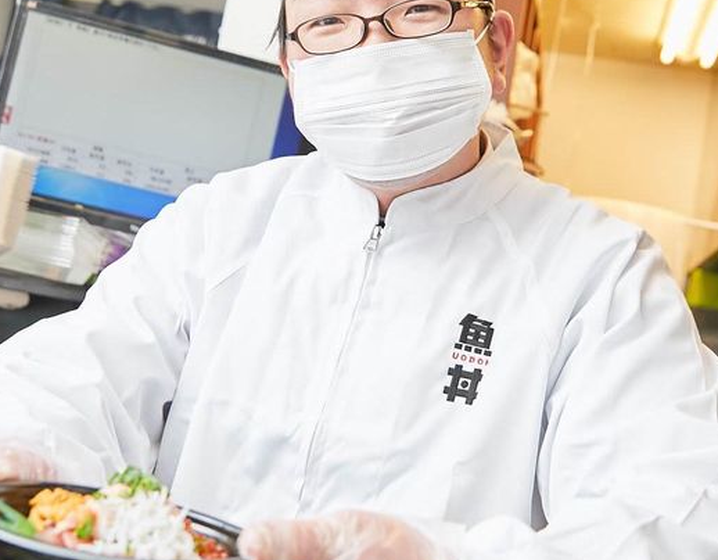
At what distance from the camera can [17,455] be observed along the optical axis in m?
0.95

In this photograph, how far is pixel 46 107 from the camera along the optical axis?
6.50 feet

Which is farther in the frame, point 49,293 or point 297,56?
point 49,293

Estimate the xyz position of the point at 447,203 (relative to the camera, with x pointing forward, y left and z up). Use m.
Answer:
(1.30, -0.12, 0.10)

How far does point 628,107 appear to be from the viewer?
5030mm

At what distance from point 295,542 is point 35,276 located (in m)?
1.06

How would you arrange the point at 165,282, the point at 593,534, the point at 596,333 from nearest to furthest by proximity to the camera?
the point at 593,534
the point at 596,333
the point at 165,282

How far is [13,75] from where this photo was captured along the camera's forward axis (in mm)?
1967

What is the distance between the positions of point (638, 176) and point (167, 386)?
409cm

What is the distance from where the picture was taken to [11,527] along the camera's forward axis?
28.8 inches

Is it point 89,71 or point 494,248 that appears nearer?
point 494,248

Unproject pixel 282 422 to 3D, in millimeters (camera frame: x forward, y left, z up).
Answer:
(1202, 92, -171)

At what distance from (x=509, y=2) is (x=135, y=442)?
1719mm

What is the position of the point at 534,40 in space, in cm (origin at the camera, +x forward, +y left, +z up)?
(349, -62, 85)

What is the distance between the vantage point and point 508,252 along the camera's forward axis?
1265 millimetres

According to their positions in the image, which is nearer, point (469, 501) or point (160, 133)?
point (469, 501)

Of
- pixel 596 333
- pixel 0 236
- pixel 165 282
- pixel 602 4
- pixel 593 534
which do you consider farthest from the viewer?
pixel 602 4

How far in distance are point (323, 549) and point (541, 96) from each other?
10.6ft

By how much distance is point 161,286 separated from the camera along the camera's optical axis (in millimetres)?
1297

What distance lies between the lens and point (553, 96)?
5150mm

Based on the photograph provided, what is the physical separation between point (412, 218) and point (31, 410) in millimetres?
521

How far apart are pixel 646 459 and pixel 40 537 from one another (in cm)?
54

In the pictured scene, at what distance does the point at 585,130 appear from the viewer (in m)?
5.05
